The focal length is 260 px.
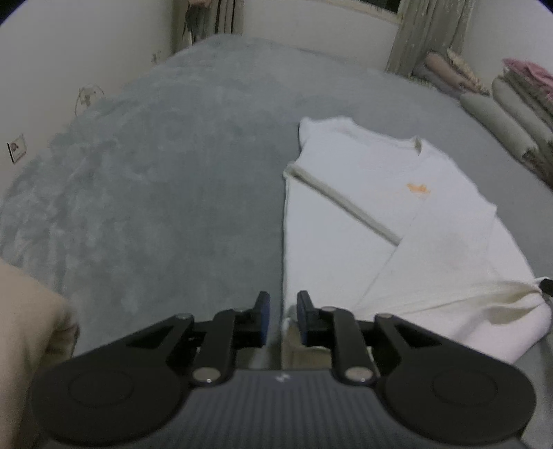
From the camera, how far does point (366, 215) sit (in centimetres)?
25.0

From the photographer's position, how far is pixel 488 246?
26.4cm

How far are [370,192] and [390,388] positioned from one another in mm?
252

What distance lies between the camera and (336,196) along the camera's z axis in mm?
262

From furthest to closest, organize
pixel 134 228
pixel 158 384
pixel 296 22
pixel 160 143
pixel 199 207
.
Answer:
pixel 296 22 → pixel 160 143 → pixel 199 207 → pixel 134 228 → pixel 158 384

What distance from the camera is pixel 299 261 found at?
0.202m

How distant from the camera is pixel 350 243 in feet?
0.743

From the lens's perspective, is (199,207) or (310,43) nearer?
(199,207)

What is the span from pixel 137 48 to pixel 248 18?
105.8 centimetres

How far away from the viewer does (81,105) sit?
0.897 meters

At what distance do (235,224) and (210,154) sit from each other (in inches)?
4.48

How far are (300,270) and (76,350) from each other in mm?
178

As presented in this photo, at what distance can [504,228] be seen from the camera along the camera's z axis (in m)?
0.304

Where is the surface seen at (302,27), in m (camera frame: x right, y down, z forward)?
(0.169, -1.903, 1.749)

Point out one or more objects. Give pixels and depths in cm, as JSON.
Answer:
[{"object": "white shirt", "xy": [367, 214], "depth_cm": 25.0}, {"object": "grey bed", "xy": [166, 193], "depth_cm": 22.7}]

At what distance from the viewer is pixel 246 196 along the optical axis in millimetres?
246

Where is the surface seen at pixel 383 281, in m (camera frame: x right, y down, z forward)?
(0.081, 0.036, 0.199)

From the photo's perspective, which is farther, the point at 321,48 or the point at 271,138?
the point at 321,48
